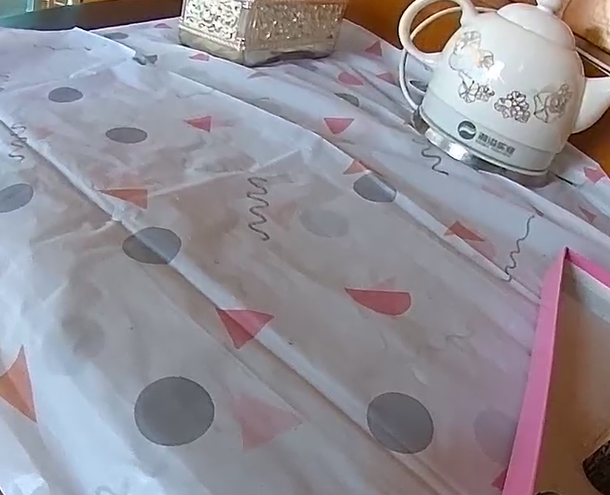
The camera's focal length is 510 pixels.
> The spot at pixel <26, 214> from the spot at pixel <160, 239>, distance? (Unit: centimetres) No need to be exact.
8 centimetres
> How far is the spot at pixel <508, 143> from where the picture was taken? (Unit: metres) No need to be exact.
0.45 metres
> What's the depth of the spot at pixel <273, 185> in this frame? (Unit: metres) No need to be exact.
0.34 metres
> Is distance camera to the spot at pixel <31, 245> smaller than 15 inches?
yes
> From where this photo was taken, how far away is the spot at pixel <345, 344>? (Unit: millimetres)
232 millimetres
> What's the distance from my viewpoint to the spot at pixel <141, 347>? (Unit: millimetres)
203 millimetres
